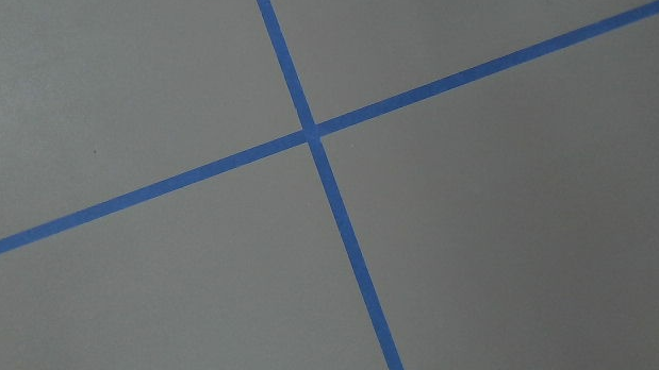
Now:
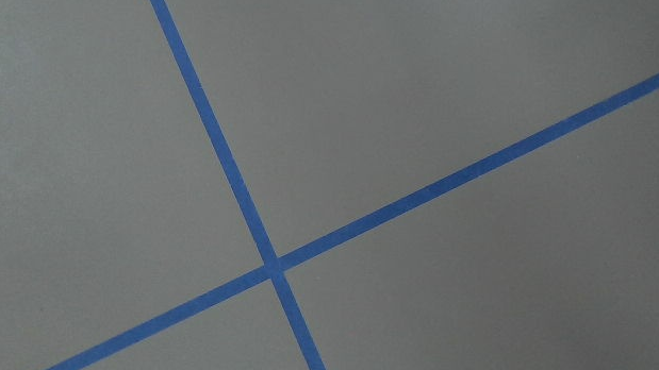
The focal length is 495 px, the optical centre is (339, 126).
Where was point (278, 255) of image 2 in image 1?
[316, 122]
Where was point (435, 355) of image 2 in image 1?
[454, 224]
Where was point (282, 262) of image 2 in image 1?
[319, 128]
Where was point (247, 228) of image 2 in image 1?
[289, 95]
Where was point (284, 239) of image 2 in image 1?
[324, 109]
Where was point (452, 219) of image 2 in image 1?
[482, 104]
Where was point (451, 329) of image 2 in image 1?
[472, 202]
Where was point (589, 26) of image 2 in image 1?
out of view
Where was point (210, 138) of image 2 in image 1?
[261, 10]
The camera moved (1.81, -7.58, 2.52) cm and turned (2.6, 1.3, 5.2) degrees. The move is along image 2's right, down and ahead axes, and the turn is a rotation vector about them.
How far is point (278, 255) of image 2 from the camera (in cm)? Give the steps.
Same point in image 1: (316, 122)
Lens distortion: small
Without the rotation = (316, 122) rotated by (-2.6, -1.3, -5.2) degrees = (305, 147)
Shift in y = 147 - 255 = -108 px
Pixels from centre = 147 - 126 = 21 px
Depth = (focal length · move down - pixels from centre · move ahead) / shift = (495 · (-7.58) - 21 · 2.52) / (-108) = (-3752.1 - 52.92) / (-108) = -3805.02 / (-108) = 35.2 cm
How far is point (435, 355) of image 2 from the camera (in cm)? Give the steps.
Same point in image 1: (454, 224)
Lens distortion: small
Without the rotation = (454, 224) rotated by (-2.6, -1.3, -5.2) degrees = (453, 237)
Shift in y = 237 - 355 = -118 px
Pixels from centre = 237 - 126 = 111 px
Depth = (focal length · move down - pixels from centre · move ahead) / shift = (495 · (-7.58) - 111 · 2.52) / (-118) = (-3752.1 - 279.72) / (-118) = -4031.82 / (-118) = 34.2 cm
